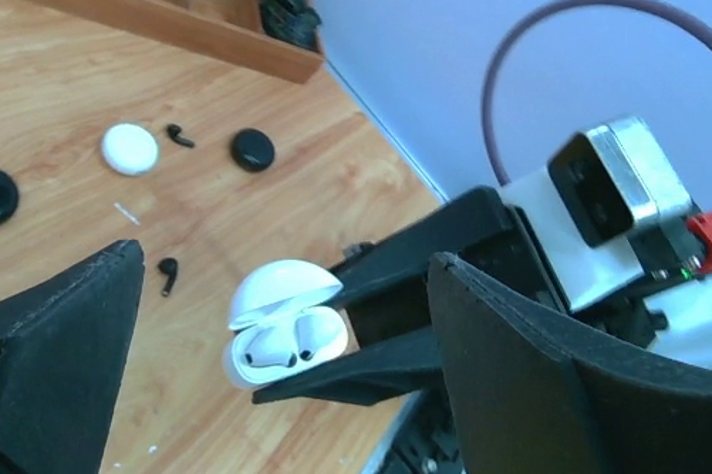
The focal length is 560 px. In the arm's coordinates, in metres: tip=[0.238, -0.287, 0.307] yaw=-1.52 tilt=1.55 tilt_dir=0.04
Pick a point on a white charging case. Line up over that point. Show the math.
White charging case: pixel (284, 290)
Spot straight below the gripper: (47, 463)
Error right in the image ≈ 0.025 m
Error up in the image ≈ 0.017 m
Image right, in the arm's axes = (cos(yaw), sin(yaw)) = (cos(-1.52), sin(-1.52)) = (0.051, -0.999)
Image up, in the arm's axes = (-sin(yaw), cos(yaw)) = (0.999, 0.051)
Move = error right × image right + error up × image up = 0.025 × (0.051, -0.999) + 0.017 × (0.999, 0.051) = (0.018, -0.024) m
Target = tip + move = (0.238, -0.287) + (0.018, -0.024) = (0.256, -0.311) m
Distance to move = √(0.018² + (-0.024)²) = 0.030 m
Lined up before the move (within 0.02 m)? 0.030 ≥ 0.02, so no
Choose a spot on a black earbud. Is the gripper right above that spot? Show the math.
Black earbud: pixel (168, 267)
Spot straight below the gripper: (47, 463)
Error right in the image ≈ 0.052 m
Error up in the image ≈ 0.156 m
Image right, in the arm's axes = (cos(yaw), sin(yaw)) = (cos(-1.52), sin(-1.52)) = (0.051, -0.999)
Image up, in the arm's axes = (-sin(yaw), cos(yaw)) = (0.999, 0.051)
Move = error right × image right + error up × image up = 0.052 × (0.051, -0.999) + 0.156 × (0.999, 0.051) = (0.158, -0.044) m
Target = tip + move = (0.238, -0.287) + (0.158, -0.044) = (0.396, -0.331) m
Distance to move = √(0.158² + (-0.044)²) = 0.164 m
Lined up (within 0.02 m)? 0.164 ≥ 0.02, so no
